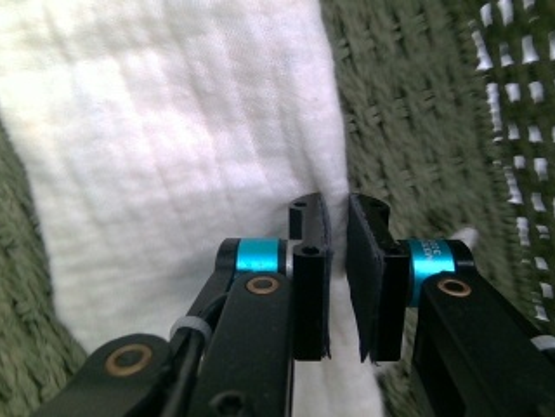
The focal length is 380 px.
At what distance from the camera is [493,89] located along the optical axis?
0.126m

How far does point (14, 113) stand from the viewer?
0.358 ft

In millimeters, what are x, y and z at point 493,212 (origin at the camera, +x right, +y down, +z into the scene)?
(82, 2, 138)

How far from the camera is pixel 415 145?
0.129m

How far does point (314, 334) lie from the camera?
0.261ft

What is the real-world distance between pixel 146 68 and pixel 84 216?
0.155 feet

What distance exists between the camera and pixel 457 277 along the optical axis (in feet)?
0.236

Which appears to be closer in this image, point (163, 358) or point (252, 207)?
point (163, 358)

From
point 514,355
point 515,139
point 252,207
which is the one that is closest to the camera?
point 514,355

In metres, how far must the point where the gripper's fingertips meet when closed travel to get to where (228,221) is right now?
0.031

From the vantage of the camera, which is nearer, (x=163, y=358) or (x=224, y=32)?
(x=163, y=358)

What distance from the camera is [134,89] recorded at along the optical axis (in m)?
0.112

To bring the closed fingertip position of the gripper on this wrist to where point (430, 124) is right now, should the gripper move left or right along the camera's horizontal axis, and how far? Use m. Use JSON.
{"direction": "right", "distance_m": 0.038}

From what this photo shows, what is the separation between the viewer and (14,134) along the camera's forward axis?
0.110 m

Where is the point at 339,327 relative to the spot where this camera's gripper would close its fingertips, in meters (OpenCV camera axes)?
(0.004, 0.030, 0.006)

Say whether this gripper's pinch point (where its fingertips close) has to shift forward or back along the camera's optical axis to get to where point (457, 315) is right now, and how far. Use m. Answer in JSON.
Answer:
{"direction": "back", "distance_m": 0.051}

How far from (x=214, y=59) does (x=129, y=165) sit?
0.040m

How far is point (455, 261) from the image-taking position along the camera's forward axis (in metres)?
0.076

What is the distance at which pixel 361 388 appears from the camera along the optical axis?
0.139m

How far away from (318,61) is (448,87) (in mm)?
48

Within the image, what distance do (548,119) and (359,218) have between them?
70mm

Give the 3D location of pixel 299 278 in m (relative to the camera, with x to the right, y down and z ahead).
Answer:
(0.005, 0.014, 0.077)

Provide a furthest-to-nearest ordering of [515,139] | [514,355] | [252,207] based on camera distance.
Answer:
[515,139] > [252,207] > [514,355]

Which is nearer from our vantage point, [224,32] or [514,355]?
[514,355]

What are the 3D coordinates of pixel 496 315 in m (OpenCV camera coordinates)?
(0.037, 0.018, 0.061)

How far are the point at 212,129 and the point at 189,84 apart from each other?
15 millimetres
